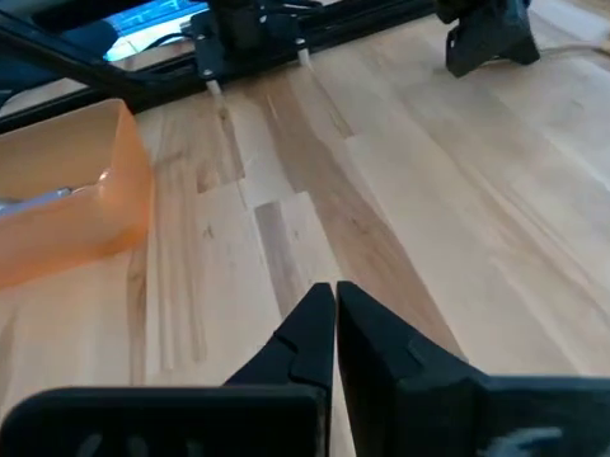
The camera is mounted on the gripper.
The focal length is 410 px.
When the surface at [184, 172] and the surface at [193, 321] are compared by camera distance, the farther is the surface at [184, 172].
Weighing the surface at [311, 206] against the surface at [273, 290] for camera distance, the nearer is the surface at [273, 290].
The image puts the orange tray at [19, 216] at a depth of 27 cm.
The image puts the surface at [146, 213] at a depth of 34 cm.
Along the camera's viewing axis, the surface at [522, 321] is 22 cm out.
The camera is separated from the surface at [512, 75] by 37 cm.
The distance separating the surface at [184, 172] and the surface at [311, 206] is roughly 14 cm.
